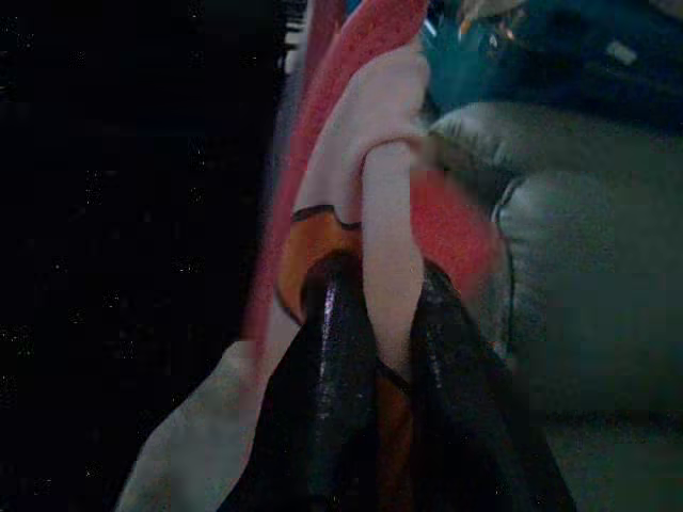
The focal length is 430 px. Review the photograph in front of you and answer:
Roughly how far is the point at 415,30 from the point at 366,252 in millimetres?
63

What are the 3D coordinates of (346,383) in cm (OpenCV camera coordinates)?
(0.1, 1.8, 5.9)

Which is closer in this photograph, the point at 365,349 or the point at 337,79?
the point at 365,349

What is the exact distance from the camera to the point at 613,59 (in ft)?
1.95

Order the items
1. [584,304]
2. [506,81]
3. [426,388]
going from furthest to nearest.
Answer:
[506,81] → [584,304] → [426,388]

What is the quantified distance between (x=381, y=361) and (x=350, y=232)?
0.03m

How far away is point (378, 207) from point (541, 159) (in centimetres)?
48.1

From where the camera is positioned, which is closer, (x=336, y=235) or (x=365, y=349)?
(x=365, y=349)

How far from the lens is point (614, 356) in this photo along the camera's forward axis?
1.232 ft

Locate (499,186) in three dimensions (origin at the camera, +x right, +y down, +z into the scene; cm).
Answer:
(18.2, -7.4, 49.3)

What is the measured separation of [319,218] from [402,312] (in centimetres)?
3.9

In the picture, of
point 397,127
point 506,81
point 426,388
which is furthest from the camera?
point 506,81

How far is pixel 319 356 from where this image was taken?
6.2 centimetres

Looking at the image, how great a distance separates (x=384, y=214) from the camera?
7.9 centimetres

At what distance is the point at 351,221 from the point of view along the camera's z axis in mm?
92

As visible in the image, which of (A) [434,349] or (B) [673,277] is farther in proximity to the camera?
(B) [673,277]

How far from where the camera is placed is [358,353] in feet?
0.21

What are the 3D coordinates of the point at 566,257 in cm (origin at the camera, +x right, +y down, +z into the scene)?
(20.7, 0.6, 39.5)

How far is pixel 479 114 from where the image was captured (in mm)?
581

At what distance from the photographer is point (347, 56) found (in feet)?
0.35

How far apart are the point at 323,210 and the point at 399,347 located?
0.139 ft

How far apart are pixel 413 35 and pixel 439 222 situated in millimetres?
47

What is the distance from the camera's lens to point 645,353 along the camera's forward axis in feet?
1.24
